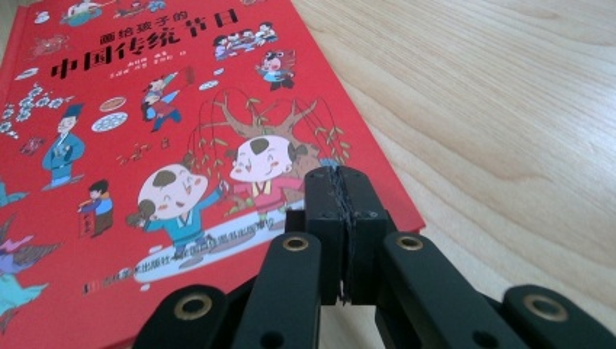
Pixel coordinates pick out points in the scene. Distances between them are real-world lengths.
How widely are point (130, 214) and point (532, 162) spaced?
0.532 ft

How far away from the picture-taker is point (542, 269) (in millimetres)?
107

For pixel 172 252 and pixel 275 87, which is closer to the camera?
pixel 172 252

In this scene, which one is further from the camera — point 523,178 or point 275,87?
point 275,87

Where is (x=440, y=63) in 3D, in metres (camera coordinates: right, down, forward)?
(0.069, -0.057, 0.163)

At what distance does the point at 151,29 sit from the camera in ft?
0.614

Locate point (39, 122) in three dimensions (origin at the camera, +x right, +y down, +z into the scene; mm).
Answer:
(-132, -25, 155)

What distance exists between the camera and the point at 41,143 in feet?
0.485

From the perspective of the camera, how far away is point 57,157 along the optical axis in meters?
0.142

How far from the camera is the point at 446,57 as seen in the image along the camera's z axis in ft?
0.541

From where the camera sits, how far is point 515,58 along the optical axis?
0.159m

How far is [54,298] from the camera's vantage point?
10.8cm

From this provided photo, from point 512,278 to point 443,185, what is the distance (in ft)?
0.131

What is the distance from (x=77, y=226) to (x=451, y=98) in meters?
0.170

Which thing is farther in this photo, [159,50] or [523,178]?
[159,50]

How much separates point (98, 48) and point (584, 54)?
10.29 inches

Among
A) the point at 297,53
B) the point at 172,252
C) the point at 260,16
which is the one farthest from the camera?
the point at 260,16

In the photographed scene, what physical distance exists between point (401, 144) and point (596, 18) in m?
0.134

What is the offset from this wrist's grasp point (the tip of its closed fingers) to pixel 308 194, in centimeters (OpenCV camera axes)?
(-0.8, -0.1, -3.0)

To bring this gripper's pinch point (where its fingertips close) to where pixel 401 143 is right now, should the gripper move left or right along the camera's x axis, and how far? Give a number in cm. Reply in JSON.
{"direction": "right", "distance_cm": 3.3}

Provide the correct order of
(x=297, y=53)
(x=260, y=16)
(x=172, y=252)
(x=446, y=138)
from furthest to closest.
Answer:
(x=260, y=16) > (x=297, y=53) > (x=446, y=138) > (x=172, y=252)

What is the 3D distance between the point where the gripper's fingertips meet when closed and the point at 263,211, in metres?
0.026

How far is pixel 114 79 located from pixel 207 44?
0.172ft

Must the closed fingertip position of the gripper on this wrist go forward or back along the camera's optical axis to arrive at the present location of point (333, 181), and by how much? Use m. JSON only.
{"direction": "back", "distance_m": 0.023}

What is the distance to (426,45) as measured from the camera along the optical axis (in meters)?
0.171

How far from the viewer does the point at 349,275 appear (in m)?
0.075

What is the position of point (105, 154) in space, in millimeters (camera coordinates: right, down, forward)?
(-90, -9, 139)
